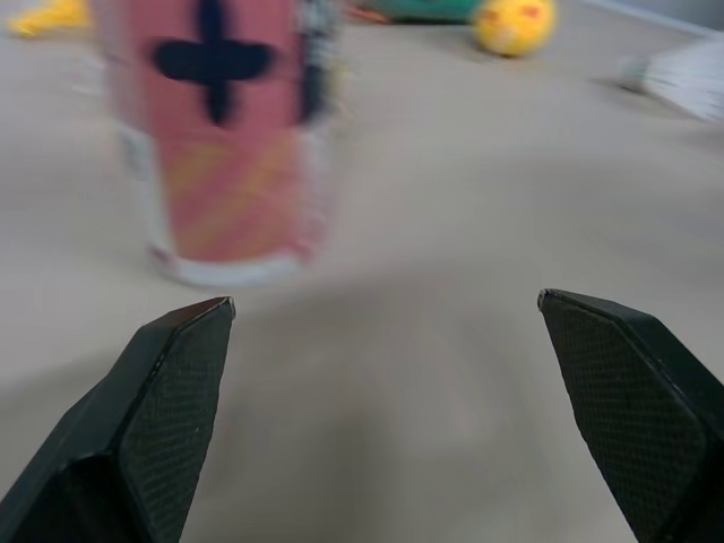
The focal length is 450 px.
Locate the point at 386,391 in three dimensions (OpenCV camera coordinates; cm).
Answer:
(0.7, 3.4, 12.5)

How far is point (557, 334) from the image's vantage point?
9.7cm

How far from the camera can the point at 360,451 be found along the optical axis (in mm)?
111

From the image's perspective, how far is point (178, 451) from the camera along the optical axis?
71 millimetres

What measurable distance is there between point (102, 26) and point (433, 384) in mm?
127

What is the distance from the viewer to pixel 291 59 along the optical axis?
0.115 meters

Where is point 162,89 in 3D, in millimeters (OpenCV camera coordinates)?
(-50, -46, 111)

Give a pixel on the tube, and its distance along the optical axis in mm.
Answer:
(222, 137), 119 mm

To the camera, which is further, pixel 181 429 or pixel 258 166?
pixel 258 166

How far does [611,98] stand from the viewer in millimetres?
364

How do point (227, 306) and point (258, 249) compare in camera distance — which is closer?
point (227, 306)

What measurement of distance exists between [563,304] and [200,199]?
101mm

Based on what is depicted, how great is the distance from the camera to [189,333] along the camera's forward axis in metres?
0.078

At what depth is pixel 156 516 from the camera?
6.3 cm

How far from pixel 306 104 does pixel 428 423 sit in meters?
0.095

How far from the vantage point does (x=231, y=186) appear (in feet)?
0.422

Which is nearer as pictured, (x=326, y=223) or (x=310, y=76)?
(x=310, y=76)

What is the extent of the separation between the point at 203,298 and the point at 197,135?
5.3 cm
